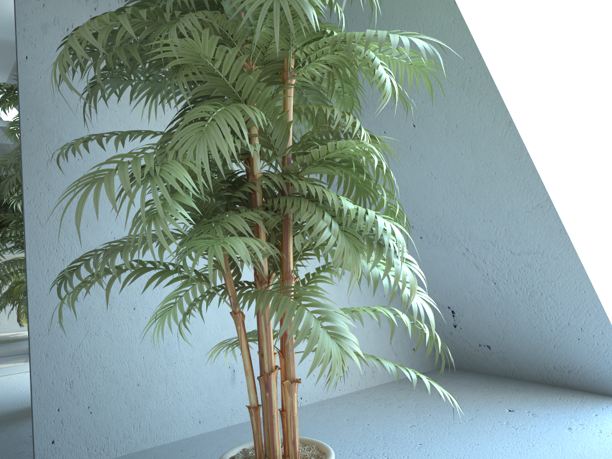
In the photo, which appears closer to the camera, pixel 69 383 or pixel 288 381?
pixel 288 381

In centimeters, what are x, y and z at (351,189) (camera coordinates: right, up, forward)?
(12, 10, 136)

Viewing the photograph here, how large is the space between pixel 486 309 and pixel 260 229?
1741 mm

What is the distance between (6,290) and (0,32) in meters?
0.94

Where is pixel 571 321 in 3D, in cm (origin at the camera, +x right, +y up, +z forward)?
(115, -40, 230)

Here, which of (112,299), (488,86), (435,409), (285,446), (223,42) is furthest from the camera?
(435,409)

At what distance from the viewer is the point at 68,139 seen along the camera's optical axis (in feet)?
6.70

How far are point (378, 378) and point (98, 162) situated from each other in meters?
1.81

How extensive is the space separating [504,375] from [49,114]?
2.54 meters

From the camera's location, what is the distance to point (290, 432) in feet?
4.10

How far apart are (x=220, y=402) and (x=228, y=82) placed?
1.61 m

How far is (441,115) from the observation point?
6.66 ft

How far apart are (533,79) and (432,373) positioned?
5.87 ft

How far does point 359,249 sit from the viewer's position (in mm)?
1086

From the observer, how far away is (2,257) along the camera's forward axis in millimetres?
1900

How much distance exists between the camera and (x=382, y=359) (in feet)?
4.02

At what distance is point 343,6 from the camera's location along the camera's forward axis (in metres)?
0.90

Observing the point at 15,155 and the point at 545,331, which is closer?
the point at 15,155

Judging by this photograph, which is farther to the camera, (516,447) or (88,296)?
(88,296)

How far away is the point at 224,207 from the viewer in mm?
1324

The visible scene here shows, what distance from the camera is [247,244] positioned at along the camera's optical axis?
3.69 ft

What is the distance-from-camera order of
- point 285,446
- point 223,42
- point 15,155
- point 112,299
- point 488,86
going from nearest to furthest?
point 223,42 < point 285,446 < point 488,86 < point 15,155 < point 112,299

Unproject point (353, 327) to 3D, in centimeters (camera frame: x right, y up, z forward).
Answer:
(25, -52, 281)
